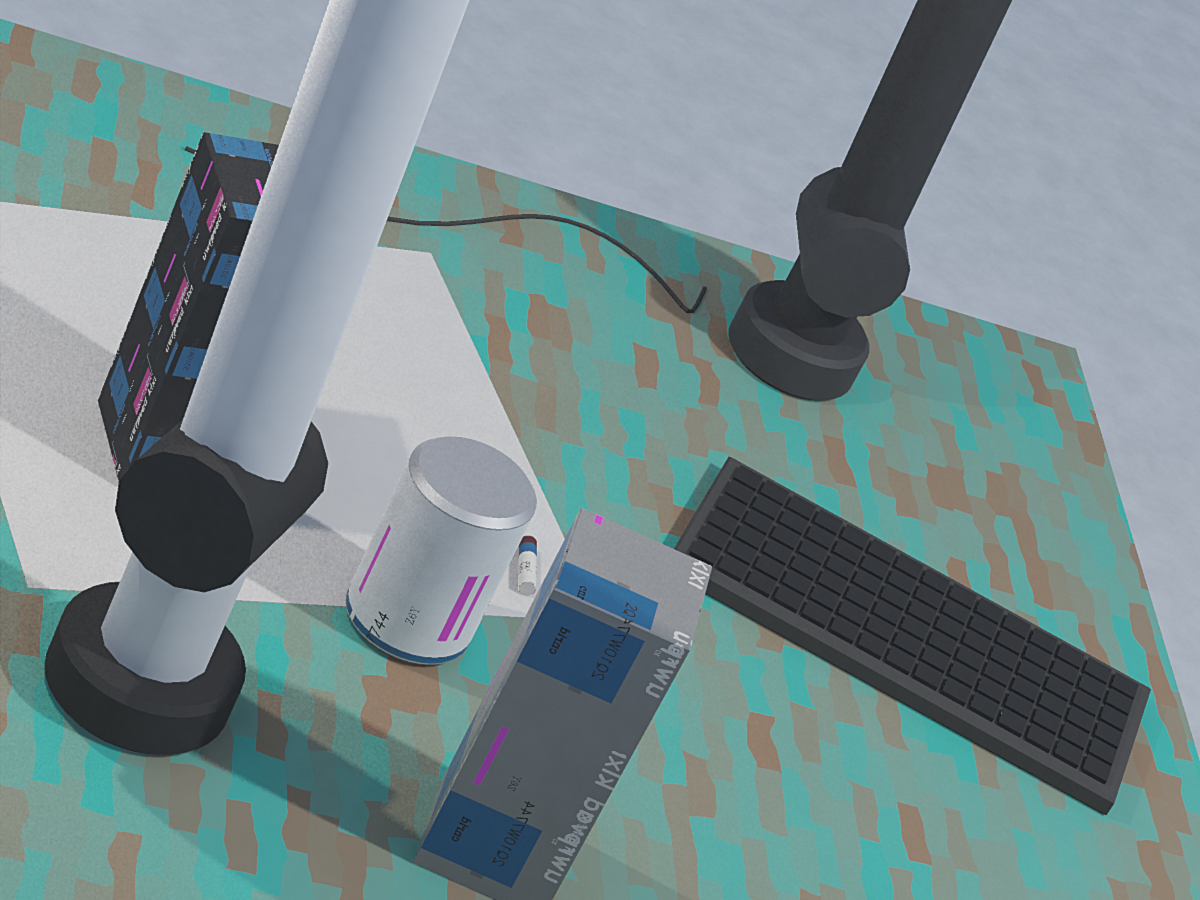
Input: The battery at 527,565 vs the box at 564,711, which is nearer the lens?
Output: box
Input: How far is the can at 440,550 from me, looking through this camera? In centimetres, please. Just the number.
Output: 180
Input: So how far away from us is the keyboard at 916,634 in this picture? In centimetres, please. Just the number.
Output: 203
